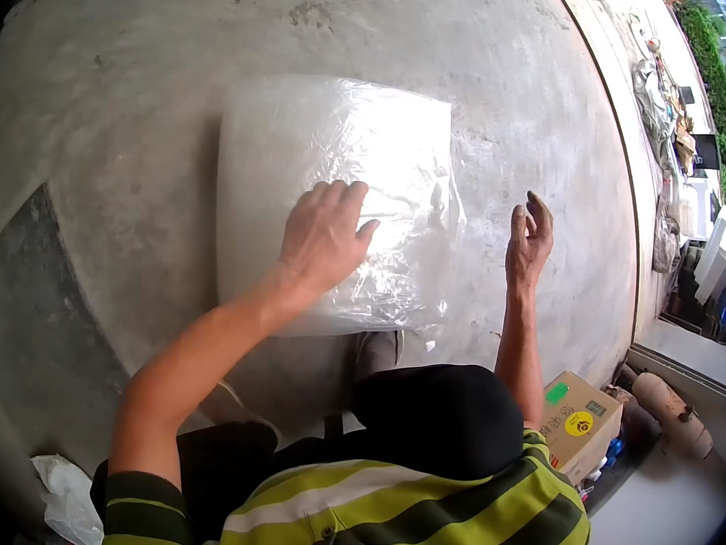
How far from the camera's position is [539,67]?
0.618 metres

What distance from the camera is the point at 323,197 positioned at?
329mm

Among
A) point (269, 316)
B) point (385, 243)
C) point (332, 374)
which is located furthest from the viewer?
point (332, 374)

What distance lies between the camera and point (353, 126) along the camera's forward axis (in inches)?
17.02

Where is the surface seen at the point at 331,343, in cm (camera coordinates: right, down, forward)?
(-6.3, 14.8, 60.4)

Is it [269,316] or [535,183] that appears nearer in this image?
[269,316]

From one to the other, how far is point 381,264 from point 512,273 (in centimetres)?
20.6

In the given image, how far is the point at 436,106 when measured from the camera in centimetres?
48.2

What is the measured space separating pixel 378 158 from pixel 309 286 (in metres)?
0.264

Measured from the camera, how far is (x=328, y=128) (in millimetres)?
420

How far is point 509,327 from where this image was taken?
1.337 feet

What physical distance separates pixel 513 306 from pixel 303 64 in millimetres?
591

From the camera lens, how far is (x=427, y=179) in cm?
51.3

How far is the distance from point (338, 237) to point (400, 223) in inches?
8.35

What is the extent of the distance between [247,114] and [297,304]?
1.090 feet

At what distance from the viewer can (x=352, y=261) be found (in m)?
0.333

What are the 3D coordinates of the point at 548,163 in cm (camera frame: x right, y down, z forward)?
(53.3, -30.0, 68.7)

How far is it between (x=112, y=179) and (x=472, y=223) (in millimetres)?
823

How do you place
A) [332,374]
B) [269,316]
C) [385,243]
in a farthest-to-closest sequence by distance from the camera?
[332,374], [385,243], [269,316]

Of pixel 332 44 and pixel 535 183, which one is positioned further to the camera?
pixel 535 183

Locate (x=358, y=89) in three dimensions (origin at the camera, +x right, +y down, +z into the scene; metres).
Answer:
(-0.004, -0.303, 0.428)

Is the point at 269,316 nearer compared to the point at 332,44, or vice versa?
the point at 269,316

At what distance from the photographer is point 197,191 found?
1.605 ft
